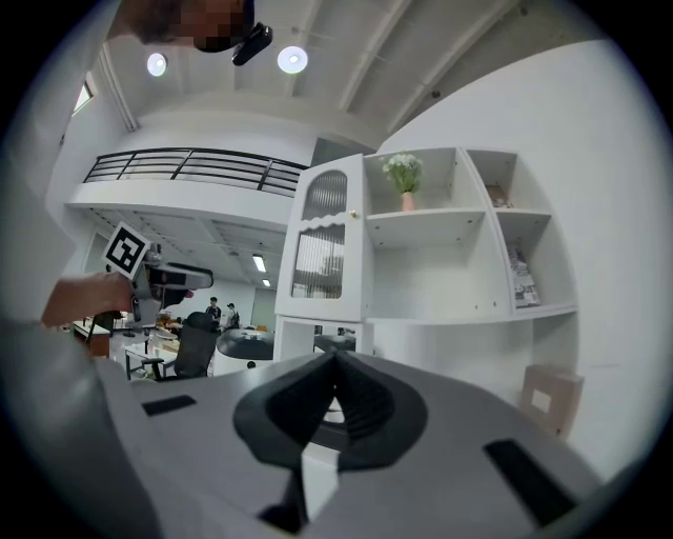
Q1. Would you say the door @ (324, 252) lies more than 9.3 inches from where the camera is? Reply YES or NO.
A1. YES

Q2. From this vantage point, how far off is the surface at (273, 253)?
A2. roughly 327.4 centimetres

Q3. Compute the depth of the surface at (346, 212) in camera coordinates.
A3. roughly 50.8 centimetres

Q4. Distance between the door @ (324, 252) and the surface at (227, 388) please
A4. roughly 46.6 centimetres

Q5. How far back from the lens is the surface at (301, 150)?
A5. roughly 269.7 centimetres

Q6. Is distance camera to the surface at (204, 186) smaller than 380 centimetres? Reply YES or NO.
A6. YES

